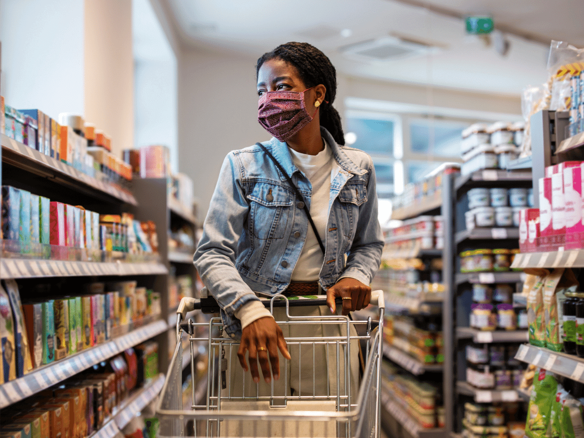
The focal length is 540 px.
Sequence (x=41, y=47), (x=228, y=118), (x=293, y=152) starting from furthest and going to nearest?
1. (x=228, y=118)
2. (x=41, y=47)
3. (x=293, y=152)

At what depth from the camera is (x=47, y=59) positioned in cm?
351

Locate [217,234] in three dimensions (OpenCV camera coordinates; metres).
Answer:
(-0.21, 0.04, 1.54)

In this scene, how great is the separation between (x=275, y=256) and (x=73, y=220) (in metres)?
1.20

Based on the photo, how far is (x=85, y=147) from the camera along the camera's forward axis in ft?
9.07

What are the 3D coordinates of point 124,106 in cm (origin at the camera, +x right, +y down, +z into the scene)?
(-143, -96, 465)

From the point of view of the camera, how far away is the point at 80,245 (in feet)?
8.12

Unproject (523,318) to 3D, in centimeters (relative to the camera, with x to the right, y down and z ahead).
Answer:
(158, 68, 372)

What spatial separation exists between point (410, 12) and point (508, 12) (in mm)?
1236

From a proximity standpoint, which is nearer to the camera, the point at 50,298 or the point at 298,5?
the point at 50,298

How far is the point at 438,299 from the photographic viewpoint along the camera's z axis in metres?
4.03

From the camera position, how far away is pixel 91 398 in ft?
8.07

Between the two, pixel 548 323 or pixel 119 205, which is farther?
pixel 119 205

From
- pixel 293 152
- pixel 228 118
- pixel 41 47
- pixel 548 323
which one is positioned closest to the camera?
pixel 293 152

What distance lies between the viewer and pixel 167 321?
4004mm

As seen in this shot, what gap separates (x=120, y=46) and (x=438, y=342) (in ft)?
11.6

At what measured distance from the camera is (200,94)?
8.35m

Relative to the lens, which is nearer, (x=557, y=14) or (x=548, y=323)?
(x=548, y=323)

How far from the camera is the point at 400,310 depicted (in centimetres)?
532

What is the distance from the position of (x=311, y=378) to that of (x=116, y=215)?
209cm

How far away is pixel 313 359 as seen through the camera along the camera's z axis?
1519mm

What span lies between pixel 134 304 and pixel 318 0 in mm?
4797

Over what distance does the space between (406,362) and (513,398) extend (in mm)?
1014
